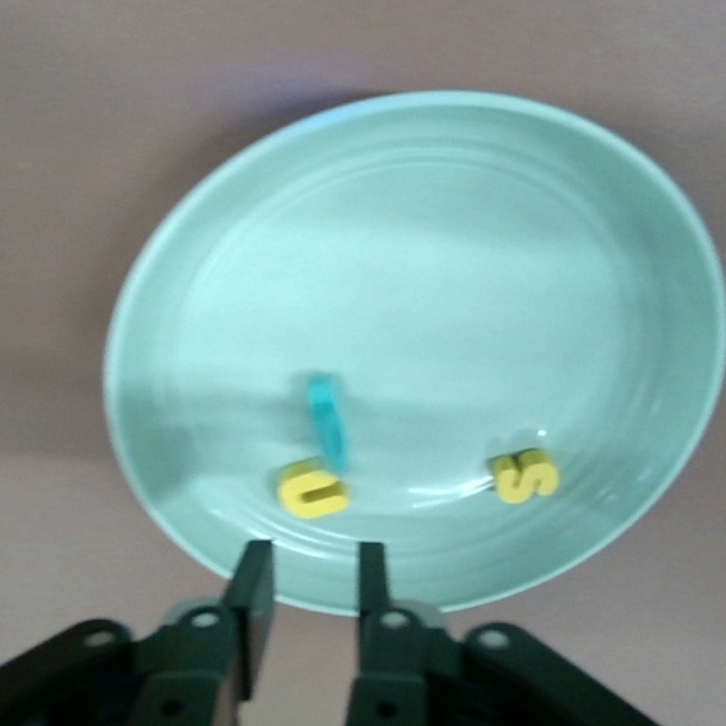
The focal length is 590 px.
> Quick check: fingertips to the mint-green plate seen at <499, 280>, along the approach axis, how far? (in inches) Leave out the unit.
1.5
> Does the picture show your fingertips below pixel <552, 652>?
no
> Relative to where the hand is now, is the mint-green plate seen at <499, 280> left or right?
right
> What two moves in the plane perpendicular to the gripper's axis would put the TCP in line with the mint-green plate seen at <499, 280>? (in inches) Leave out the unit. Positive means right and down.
(2.3, -3.3)
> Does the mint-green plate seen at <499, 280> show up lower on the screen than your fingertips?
no
